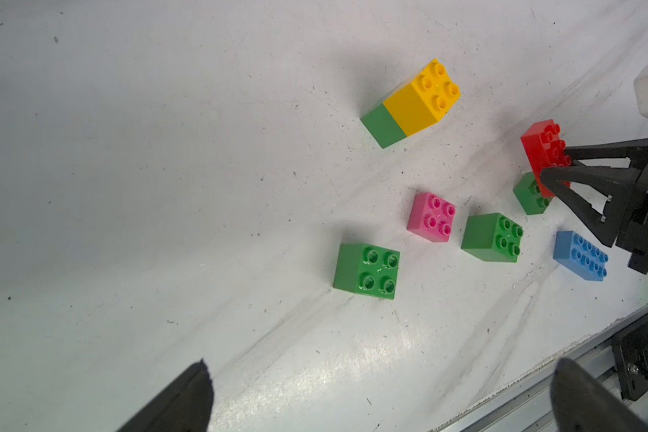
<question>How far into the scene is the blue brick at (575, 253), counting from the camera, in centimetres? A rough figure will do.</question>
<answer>38 cm from the camera.</answer>
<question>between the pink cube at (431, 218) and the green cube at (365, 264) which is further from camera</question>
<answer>I'd go with the pink cube.</answer>
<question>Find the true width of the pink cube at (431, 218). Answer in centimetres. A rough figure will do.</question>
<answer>4 cm, roughly.</answer>
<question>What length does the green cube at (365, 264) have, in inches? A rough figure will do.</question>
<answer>About 2 in.</answer>
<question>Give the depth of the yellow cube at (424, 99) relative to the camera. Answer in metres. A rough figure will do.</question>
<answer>Depth: 0.24 m.</answer>
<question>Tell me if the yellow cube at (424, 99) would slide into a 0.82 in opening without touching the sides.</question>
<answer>no</answer>
